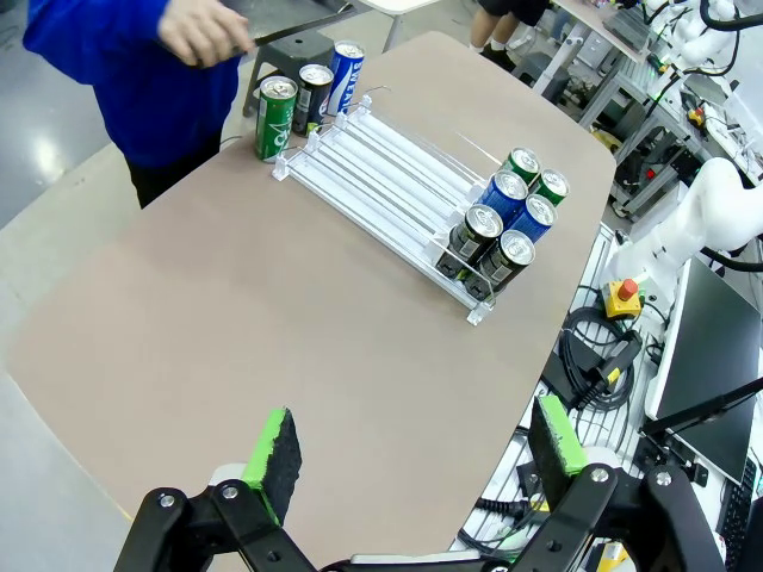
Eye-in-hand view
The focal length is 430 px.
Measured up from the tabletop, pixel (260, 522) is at 39.9 cm.
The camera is 50.3 cm above the tabletop.
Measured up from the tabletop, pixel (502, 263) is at 10.9 cm.
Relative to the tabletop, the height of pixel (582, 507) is 42.4 cm.
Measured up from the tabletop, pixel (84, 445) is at 0.0 cm.
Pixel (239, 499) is 39.3 cm above the tabletop.
